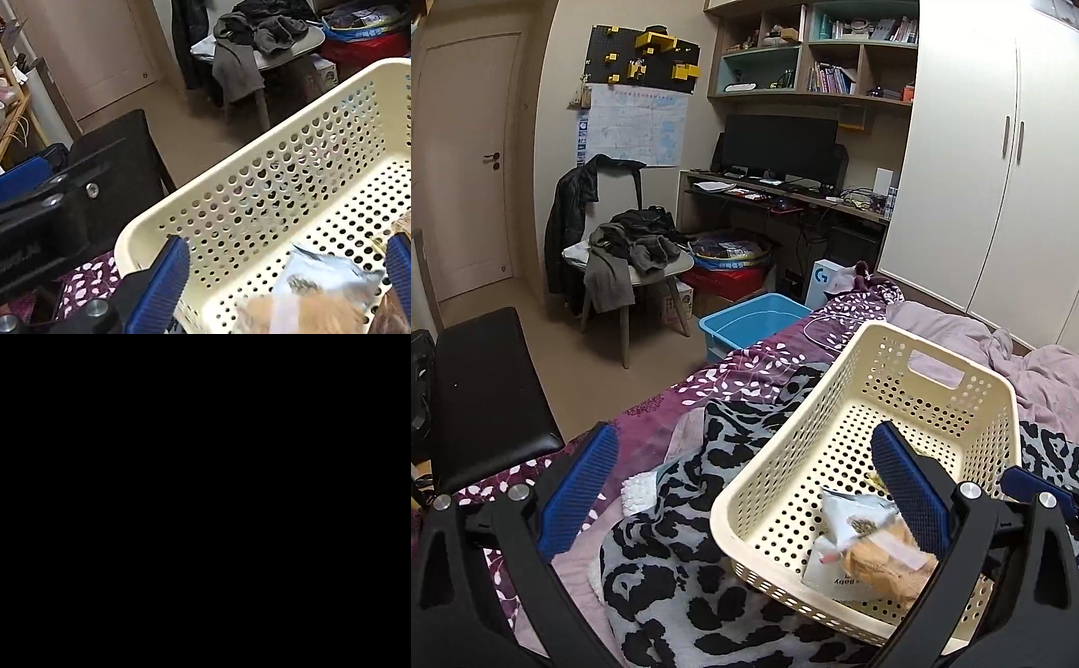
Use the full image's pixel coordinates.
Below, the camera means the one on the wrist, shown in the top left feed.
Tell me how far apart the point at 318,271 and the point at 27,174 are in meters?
0.208

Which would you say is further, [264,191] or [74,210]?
[264,191]

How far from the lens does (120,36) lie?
258.3 cm

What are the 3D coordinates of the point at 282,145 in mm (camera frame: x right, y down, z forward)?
(59, -17, 257)

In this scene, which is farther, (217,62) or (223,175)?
(217,62)

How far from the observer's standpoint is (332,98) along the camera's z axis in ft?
0.848

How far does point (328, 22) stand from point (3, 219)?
69.98 inches

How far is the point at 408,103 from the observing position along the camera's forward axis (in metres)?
0.271

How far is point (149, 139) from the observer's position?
1024 millimetres

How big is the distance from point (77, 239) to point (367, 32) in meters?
1.644

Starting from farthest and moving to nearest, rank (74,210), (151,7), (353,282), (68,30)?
1. (68,30)
2. (151,7)
3. (353,282)
4. (74,210)

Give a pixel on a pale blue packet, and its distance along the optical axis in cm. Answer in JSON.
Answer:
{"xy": [328, 275], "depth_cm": 21.3}

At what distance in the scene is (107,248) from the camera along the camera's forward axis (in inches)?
27.46

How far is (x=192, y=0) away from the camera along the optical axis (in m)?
1.504

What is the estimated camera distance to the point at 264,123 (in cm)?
149.0

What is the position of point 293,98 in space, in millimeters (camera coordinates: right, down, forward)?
(482, -383, 1820)

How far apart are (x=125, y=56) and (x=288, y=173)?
269.4cm

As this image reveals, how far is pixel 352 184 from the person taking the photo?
1.004ft
